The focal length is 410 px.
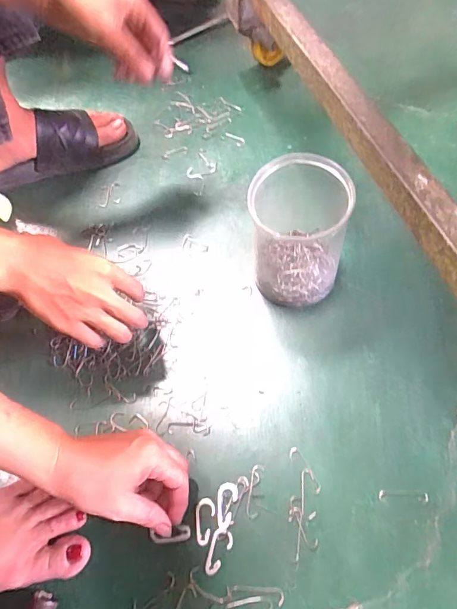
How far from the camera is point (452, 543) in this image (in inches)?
13.97

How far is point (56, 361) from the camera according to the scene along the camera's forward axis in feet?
1.557

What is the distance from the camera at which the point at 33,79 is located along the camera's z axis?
0.769 metres

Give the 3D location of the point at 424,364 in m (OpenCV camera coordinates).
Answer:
(0.207, 0.063, 0.437)

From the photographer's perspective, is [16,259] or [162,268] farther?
[162,268]

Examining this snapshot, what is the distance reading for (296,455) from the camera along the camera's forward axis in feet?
1.312

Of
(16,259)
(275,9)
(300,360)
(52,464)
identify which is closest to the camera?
(52,464)

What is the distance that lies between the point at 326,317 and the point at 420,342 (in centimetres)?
10.3

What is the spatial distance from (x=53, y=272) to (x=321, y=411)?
0.951 ft

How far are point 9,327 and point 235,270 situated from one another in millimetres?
285

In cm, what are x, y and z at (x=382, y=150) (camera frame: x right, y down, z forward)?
(13.9, -14.0, 37.6)

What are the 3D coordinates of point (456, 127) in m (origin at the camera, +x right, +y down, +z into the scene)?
(0.350, -0.272, 0.636)

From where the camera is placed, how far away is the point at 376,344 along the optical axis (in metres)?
0.458

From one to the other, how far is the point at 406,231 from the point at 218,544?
0.411 m

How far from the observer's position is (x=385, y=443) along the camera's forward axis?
0.399 meters

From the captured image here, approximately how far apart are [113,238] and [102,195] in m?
0.091

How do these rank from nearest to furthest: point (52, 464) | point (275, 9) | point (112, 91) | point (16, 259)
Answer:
point (52, 464)
point (16, 259)
point (275, 9)
point (112, 91)

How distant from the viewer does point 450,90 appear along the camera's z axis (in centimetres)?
69.2

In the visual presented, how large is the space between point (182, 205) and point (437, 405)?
0.403 m

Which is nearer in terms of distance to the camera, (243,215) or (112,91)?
(243,215)

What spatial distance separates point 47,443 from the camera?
311mm

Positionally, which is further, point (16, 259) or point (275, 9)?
point (275, 9)

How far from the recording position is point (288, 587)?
1.139ft
